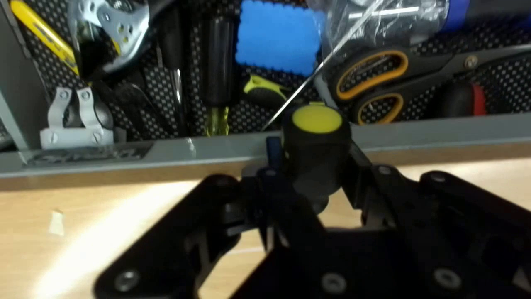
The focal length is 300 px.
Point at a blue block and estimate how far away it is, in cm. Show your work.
Position in the image: (279, 38)
Opposite edges: (238, 29), (320, 44)
Span in pixels = √((320 - 238)² + (44 - 29)²) = 83 px
Actual span ≈ 6.9 cm
Depth = focal length × actual span / span in pixels = 300 × 6.9 / 83 = 24.9 cm
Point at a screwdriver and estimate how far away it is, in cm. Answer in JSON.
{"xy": [170, 31], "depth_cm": 26.0}
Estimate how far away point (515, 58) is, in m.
0.273
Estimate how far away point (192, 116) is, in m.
0.308
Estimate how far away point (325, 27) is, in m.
0.252
